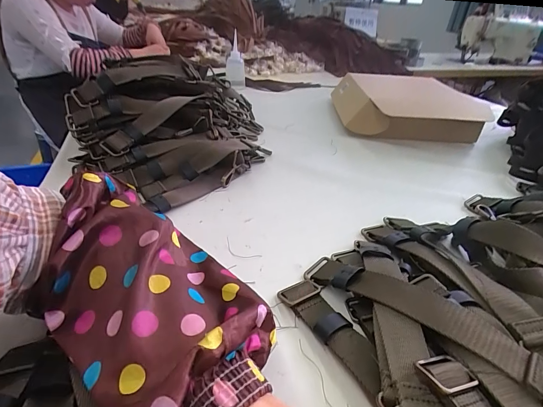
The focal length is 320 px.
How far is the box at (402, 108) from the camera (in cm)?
80.5
